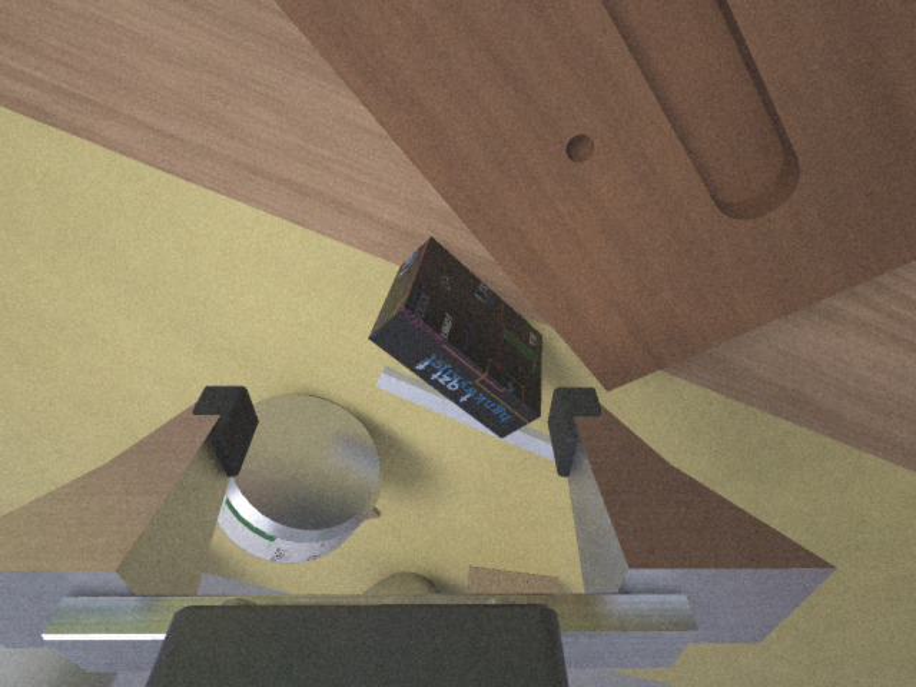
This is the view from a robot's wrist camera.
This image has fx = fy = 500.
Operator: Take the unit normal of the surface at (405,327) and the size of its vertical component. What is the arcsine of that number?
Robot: 90 degrees
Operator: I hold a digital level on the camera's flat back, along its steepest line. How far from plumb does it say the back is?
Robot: 50 degrees
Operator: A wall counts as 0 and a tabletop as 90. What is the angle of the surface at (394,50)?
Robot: 90 degrees
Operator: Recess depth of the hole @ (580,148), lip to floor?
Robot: 0.6 cm
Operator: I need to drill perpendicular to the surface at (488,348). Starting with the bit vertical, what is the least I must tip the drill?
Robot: 90 degrees
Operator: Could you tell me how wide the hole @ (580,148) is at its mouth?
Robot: 0.8 cm
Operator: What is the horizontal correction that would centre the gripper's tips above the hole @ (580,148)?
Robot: 5.1 cm
